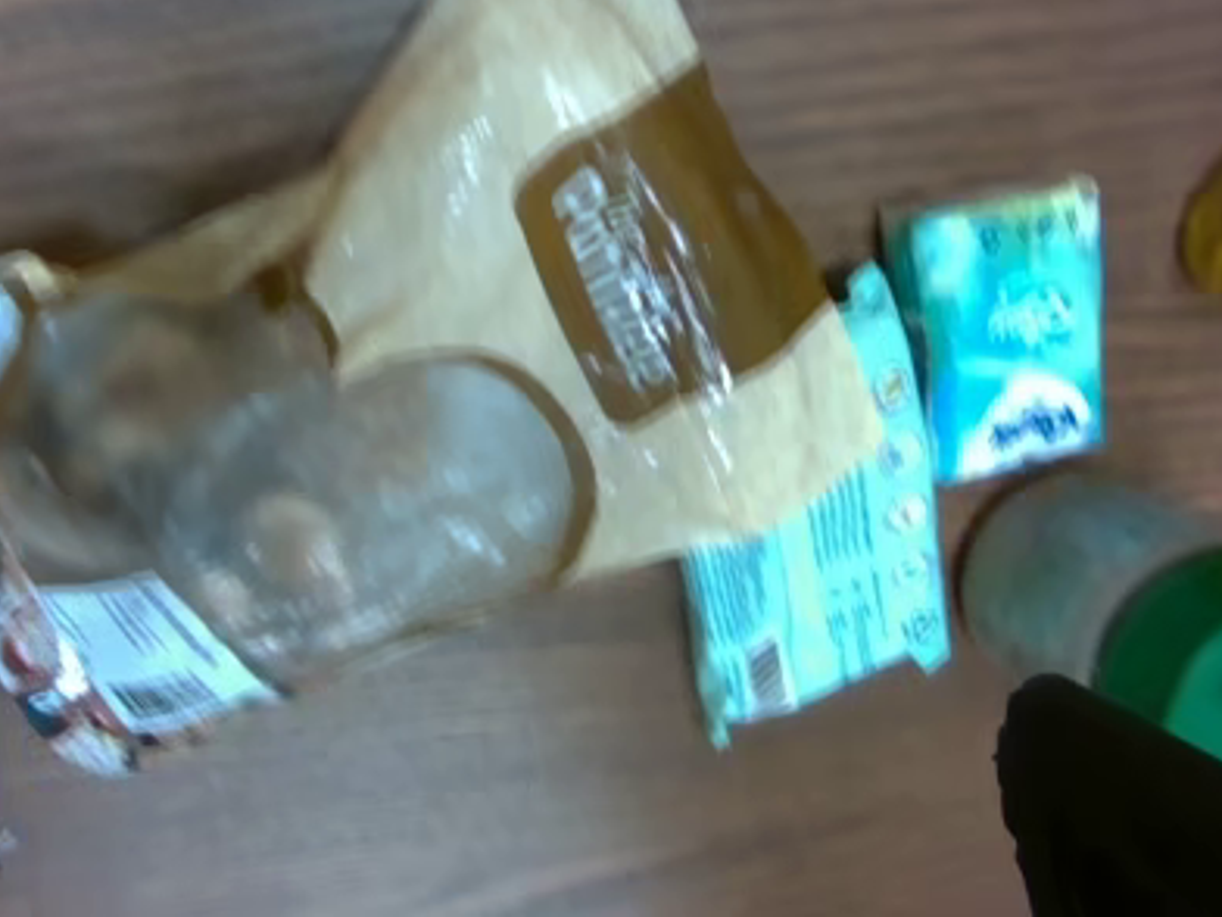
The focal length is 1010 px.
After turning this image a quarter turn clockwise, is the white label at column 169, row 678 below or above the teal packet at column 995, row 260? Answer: above
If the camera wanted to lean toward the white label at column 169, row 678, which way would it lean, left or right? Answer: left
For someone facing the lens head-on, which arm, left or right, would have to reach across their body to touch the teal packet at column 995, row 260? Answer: right
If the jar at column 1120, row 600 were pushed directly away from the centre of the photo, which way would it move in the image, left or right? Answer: right
